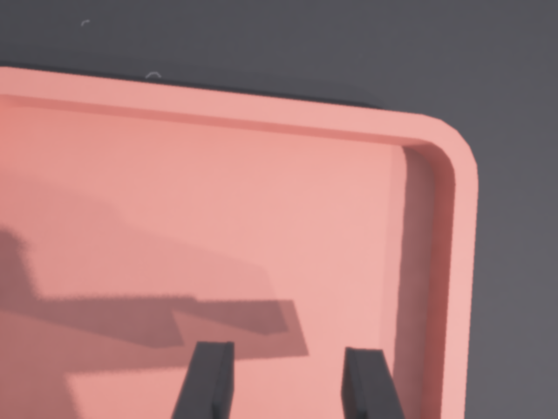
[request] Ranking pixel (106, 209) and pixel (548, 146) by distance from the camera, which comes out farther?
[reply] Pixel (548, 146)
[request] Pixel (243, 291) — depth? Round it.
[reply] 13 centimeters
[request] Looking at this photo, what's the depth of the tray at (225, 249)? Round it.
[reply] 13 centimeters
